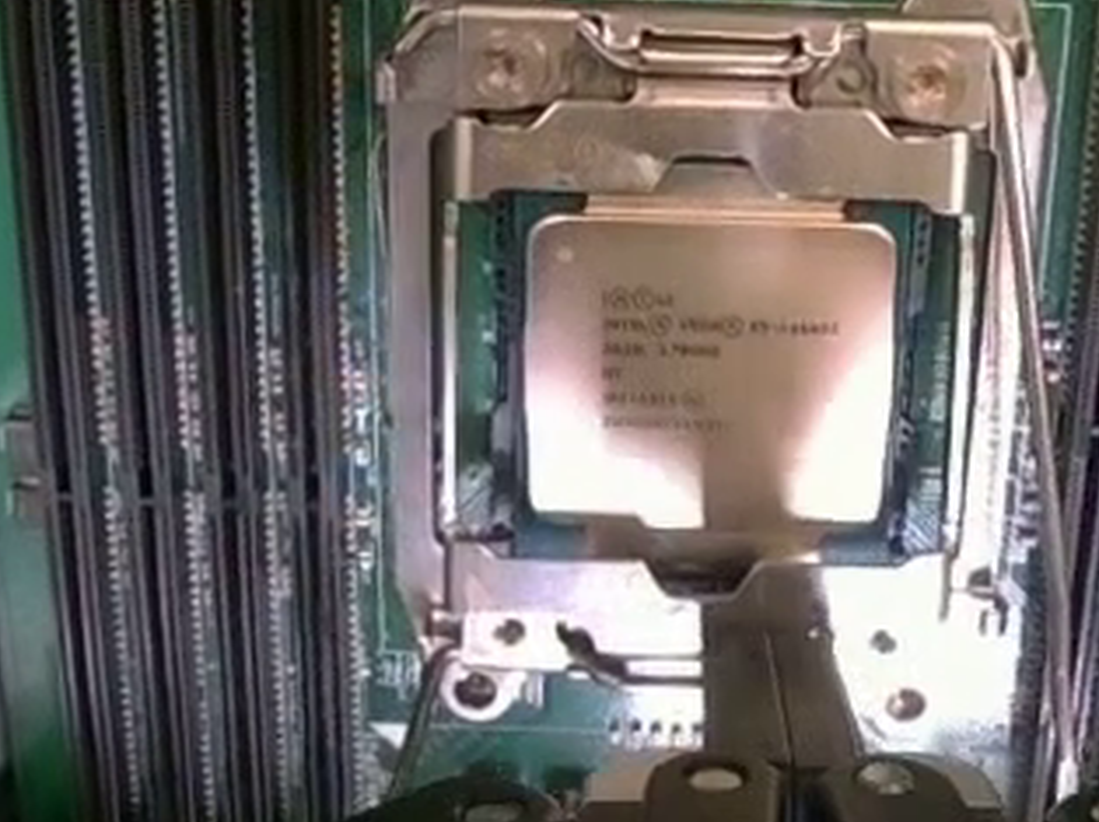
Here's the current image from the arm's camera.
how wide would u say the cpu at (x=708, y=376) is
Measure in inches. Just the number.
1.7
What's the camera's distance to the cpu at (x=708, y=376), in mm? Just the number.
160
